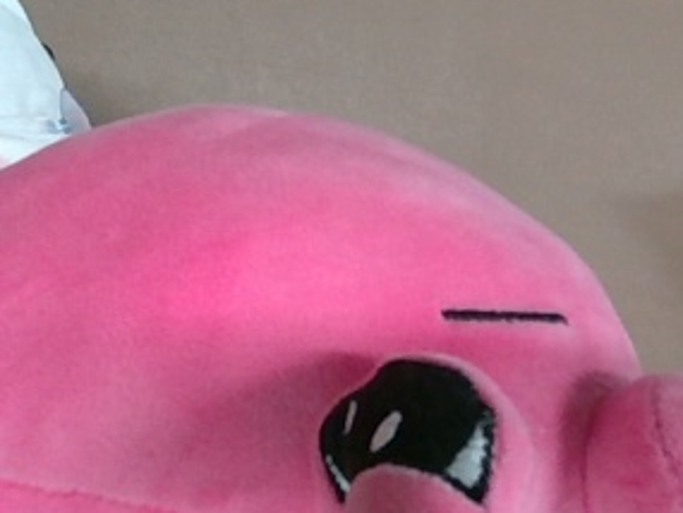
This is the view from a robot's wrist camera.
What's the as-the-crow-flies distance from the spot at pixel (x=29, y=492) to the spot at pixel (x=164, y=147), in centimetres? 6.6
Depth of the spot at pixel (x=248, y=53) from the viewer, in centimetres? 55.8
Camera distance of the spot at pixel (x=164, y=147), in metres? 0.186
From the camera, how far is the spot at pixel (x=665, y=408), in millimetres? 162
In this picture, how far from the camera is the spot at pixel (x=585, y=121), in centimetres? 67.8
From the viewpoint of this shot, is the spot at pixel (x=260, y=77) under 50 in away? Yes
